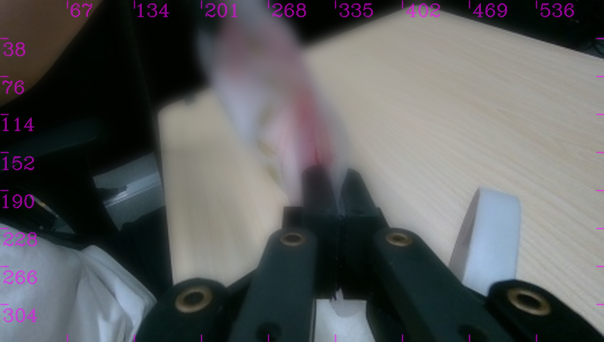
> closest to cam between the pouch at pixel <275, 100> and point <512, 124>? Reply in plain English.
Between point <512, 124> and the pouch at pixel <275, 100>, the nearer to the camera turns out to be the pouch at pixel <275, 100>.
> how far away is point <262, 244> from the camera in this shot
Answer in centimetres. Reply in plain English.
In camera coordinates, point <262, 244> has a depth of 32.3 cm.
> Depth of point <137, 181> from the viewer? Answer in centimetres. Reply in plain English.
Point <137, 181> appears at a camera distance of 143.5 cm.
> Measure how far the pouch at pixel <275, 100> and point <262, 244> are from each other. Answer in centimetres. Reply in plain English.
The distance separating the pouch at pixel <275, 100> and point <262, 244> is roughly 21.3 cm.
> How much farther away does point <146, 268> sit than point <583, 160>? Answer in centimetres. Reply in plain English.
Depth-wise, point <146, 268> exceeds point <583, 160> by 12.3 cm.
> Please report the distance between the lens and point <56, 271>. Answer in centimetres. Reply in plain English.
Point <56, 271> sits 31.1 cm from the camera.
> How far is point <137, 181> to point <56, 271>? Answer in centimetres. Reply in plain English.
Taking depth into account, point <137, 181> and point <56, 271> are 123.7 cm apart.
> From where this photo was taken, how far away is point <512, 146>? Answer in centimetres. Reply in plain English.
Point <512, 146> has a depth from the camera of 33.7 cm.
